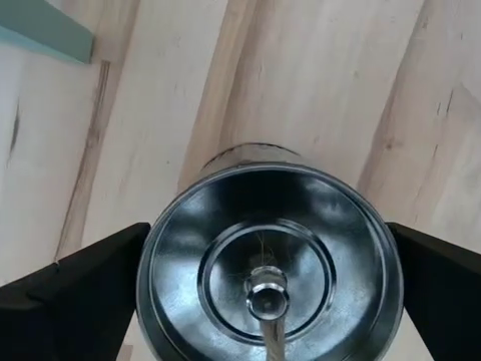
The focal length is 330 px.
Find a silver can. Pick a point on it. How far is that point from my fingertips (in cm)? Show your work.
Where the fingertips would meet: at (269, 240), depth ≈ 11.0 cm
Silver can: at (267, 214), depth ≈ 9.0 cm
Ahead = object depth − fingertip depth = 9.0 − 11.0 = -2.0 cm
Right of the fingertips ≈ -0.2 cm
Down from the fingertips ≈ -1.1 cm
Total distance = √(ahead² + right² + down²) = √((-2.0)² + (-0.2)² + (-1.1)²) = 2.3 cm
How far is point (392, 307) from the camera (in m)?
0.093
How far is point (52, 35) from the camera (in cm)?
12.6
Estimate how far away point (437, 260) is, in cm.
8.1
